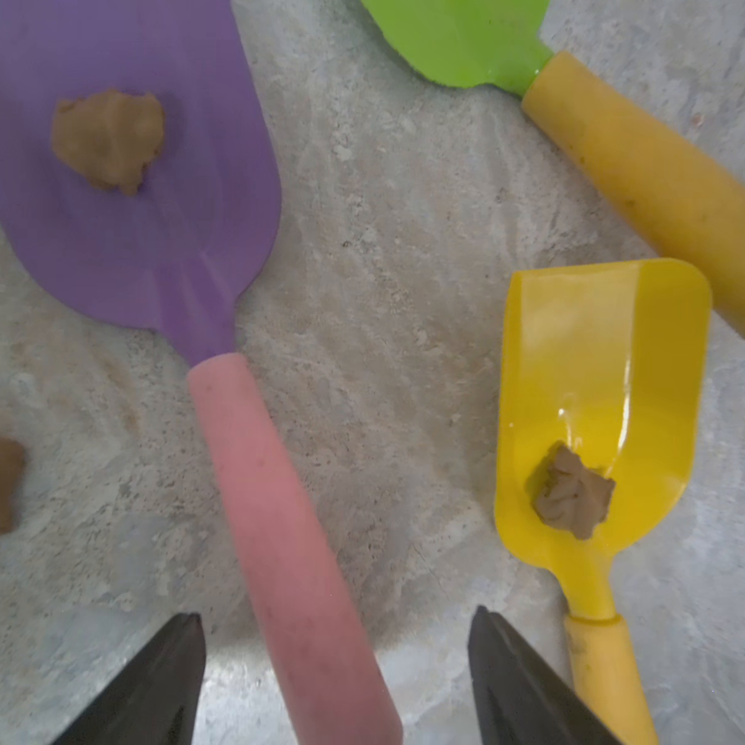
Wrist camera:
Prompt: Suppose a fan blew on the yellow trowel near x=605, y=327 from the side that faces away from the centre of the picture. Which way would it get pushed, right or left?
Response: left

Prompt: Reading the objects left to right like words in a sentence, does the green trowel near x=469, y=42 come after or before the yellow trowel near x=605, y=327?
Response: before

